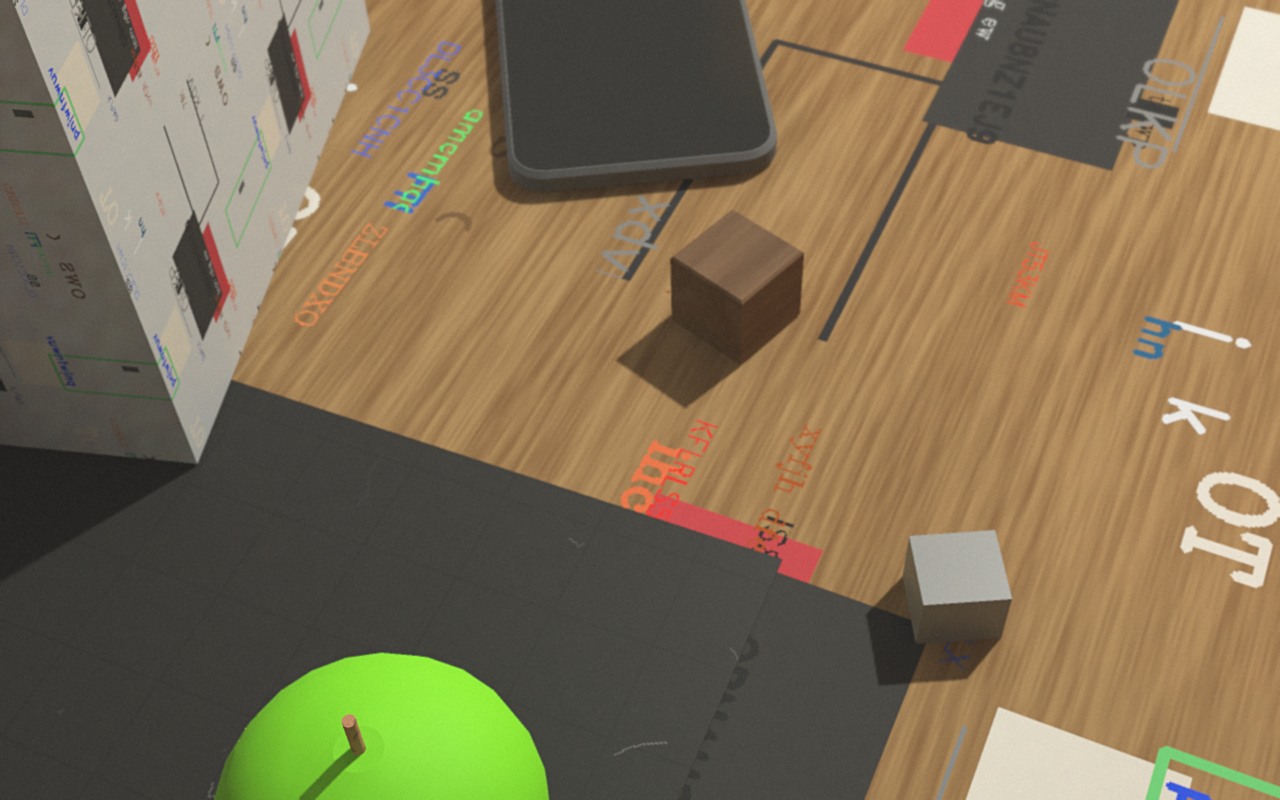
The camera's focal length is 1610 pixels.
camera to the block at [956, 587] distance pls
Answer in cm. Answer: 34.7 cm
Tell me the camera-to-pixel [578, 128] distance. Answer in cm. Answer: 45.9 cm
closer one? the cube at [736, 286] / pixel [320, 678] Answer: pixel [320, 678]
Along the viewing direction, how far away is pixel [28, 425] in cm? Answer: 39.2 cm
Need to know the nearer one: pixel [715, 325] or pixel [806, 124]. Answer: pixel [715, 325]
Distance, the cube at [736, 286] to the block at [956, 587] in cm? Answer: 9.5 cm
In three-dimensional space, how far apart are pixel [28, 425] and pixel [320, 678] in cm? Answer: 13.9 cm
